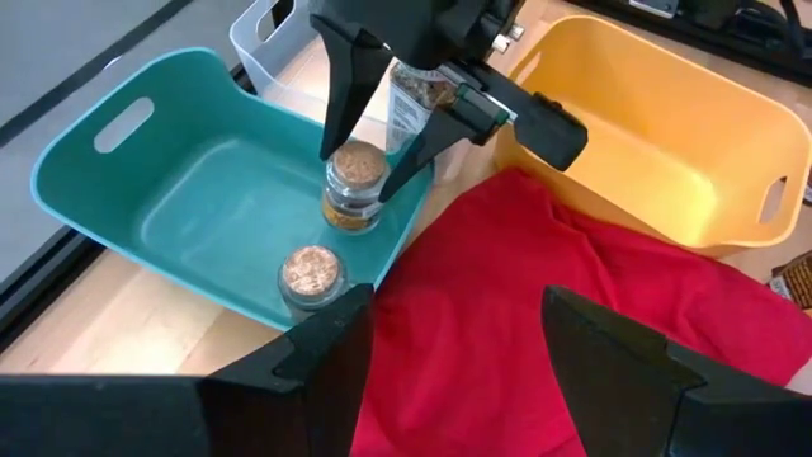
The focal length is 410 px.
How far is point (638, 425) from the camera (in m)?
0.065
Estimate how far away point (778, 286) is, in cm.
31.1
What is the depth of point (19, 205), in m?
1.297
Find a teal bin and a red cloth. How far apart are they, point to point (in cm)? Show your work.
Teal bin: pixel (193, 196), depth ≈ 31.6 cm
Red cloth: pixel (463, 399), depth ≈ 24.4 cm
Gap across the image ≈ 23.7 cm
Depth gap = 31.6 − 24.4 = 7.2 cm
Distance = √(gap across the image² + depth gap²) = √(23.7² + 7.2²) = 24.8 cm
